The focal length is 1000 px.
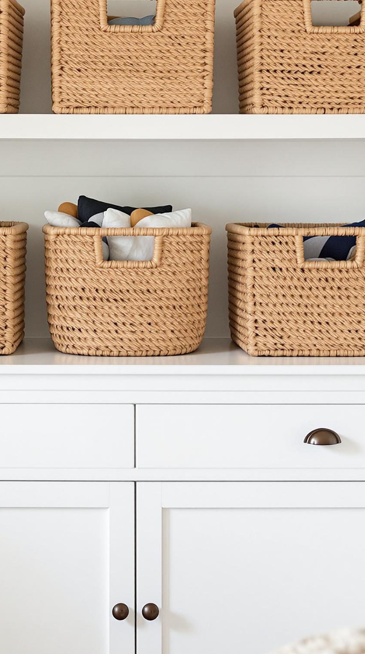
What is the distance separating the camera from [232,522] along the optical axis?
2008 millimetres

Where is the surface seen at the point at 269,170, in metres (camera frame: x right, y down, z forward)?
(0.21, -0.38, 2.41)

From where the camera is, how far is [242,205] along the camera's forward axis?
241 centimetres

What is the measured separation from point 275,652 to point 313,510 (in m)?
1.45

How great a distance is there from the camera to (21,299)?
223cm

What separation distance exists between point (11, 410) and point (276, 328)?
0.57 metres

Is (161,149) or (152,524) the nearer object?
(152,524)

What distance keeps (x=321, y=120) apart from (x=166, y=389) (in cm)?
64

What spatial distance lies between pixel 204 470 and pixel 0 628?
0.52 metres

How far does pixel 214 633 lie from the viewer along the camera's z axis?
2016mm

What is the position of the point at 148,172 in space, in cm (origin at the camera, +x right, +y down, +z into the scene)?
(-8, -37, 238)

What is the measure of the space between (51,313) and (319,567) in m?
0.75

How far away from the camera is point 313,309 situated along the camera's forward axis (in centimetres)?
207

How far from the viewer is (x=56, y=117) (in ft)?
6.68

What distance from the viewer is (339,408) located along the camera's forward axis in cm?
201

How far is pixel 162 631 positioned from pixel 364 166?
1.18 metres

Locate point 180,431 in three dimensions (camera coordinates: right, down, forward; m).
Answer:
(0.00, 0.21, 1.99)

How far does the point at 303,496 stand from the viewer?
201 cm

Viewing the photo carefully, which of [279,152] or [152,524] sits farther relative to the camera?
[279,152]

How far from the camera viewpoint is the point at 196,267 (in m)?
2.06
